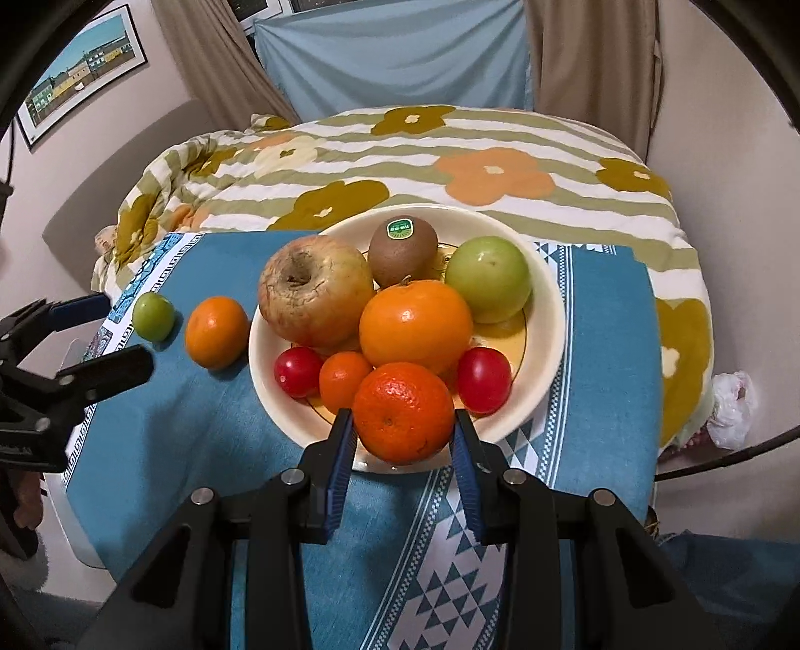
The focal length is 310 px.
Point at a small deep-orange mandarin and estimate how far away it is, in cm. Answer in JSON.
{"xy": [404, 413], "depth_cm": 10.3}
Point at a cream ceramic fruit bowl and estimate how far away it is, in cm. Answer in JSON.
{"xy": [543, 295], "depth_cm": 17.3}
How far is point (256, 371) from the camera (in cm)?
17.2
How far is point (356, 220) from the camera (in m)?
0.234
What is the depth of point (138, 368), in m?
0.102
